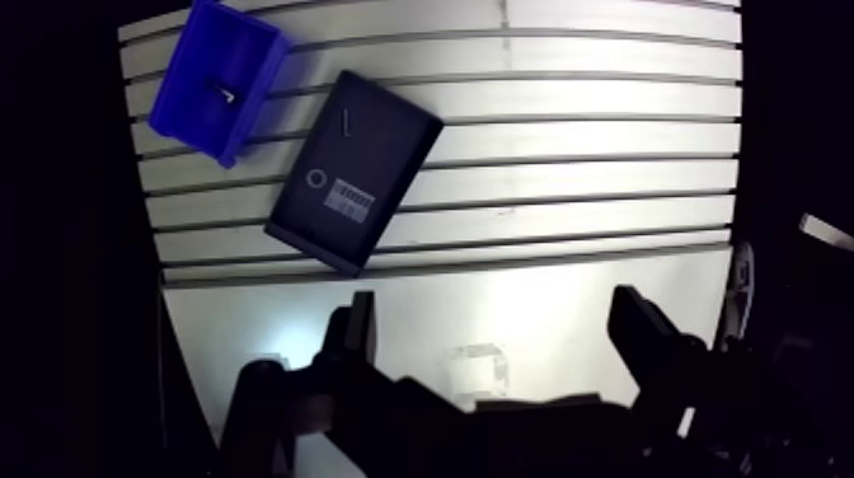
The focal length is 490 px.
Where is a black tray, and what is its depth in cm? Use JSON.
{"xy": [355, 172], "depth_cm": 55.4}
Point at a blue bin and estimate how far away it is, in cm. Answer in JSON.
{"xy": [216, 79], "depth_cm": 51.8}
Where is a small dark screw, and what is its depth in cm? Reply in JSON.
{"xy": [346, 125], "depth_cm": 53.3}
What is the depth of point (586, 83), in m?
0.519
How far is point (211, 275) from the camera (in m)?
0.609
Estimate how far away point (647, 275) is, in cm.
59.1
